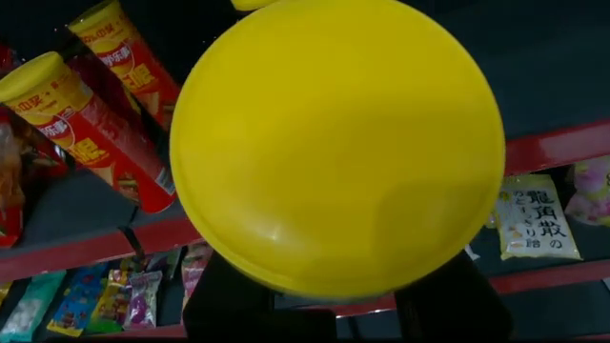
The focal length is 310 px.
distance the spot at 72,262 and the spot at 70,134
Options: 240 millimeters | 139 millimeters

240 millimeters

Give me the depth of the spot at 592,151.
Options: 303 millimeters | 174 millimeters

303 millimeters

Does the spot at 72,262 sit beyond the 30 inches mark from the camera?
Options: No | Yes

No

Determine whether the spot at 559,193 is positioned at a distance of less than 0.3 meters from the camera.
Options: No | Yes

No

